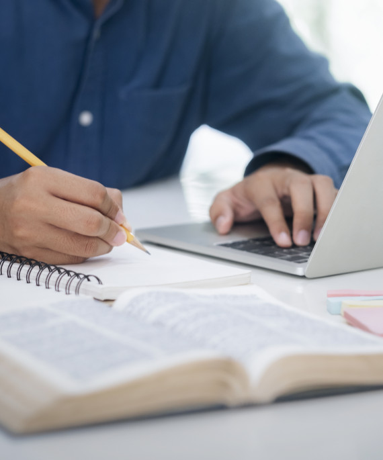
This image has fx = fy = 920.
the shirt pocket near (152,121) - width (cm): 11.0
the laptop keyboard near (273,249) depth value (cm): 74.2
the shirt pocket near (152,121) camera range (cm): 113.8
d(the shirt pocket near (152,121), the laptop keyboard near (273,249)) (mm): 439
